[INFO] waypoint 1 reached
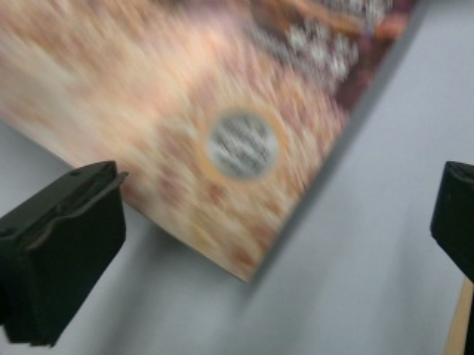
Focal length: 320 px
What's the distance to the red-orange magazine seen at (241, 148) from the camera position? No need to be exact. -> 4 inches
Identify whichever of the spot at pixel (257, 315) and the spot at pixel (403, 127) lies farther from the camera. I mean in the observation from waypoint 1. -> the spot at pixel (403, 127)
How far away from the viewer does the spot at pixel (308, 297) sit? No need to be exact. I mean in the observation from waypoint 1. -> 5 inches
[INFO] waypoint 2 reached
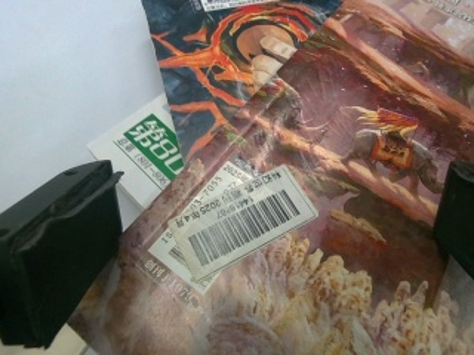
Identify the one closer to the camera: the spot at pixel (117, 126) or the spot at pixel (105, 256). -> the spot at pixel (105, 256)
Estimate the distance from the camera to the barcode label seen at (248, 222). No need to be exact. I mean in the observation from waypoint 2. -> 3 inches
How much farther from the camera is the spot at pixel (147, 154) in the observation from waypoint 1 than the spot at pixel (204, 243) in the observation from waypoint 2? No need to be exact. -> 1 inch
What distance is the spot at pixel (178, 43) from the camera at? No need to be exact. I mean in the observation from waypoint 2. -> 5 inches
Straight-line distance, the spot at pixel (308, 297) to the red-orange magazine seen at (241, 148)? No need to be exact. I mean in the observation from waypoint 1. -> 2 inches
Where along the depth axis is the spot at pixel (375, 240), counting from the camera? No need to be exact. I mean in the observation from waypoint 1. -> 5 inches
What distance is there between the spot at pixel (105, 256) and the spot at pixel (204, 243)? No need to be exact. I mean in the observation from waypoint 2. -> 1 inch
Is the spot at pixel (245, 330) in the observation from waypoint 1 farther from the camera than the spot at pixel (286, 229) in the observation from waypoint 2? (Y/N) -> Y
